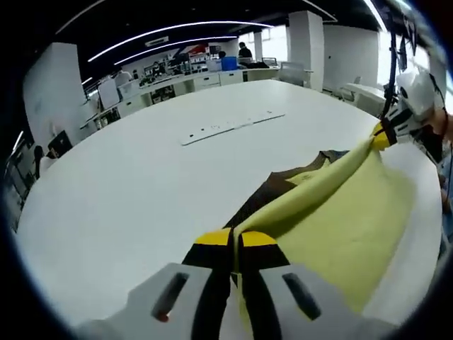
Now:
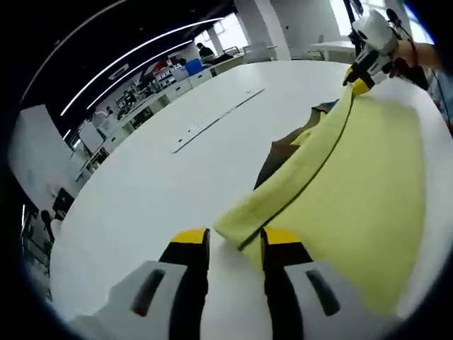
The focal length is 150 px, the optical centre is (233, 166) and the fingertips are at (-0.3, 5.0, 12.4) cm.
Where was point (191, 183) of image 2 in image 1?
[188, 180]
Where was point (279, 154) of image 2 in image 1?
[272, 186]
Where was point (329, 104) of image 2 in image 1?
[337, 153]
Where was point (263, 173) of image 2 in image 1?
[253, 198]
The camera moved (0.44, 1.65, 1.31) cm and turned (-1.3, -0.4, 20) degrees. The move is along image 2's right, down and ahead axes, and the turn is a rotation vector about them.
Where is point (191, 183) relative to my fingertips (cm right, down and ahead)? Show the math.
In image 1: (188, 180)
Lens distortion: small
With the camera's turn undone = (188, 180) rotated by (1.3, 0.4, -20) degrees = (196, 191)
Shift in y = 191 - 183 = 8 px, too small to triangulate
Estimated depth: about 20.4 cm
Right of the camera: about -5.9 cm
Down from the camera: about 2.3 cm
Offset = (right, down, depth) - fingertips = (-5.9, 2.3, 20.4) - (-0.3, 5.0, 12.4) = (-5.6, -2.7, 8.0) cm
Between the fingers? no
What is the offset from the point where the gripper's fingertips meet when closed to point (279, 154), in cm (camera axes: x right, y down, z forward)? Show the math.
In image 1: (272, 186)
Lens distortion: too large to triangulate
Estimated depth: about 17.5 cm
Right of the camera: about 5.6 cm
Down from the camera: about -1.5 cm
Offset = (right, down, depth) - fingertips = (5.6, -1.5, 17.5) - (-0.3, 5.0, 12.4) = (5.9, -6.5, 5.1) cm
Between the fingers? no
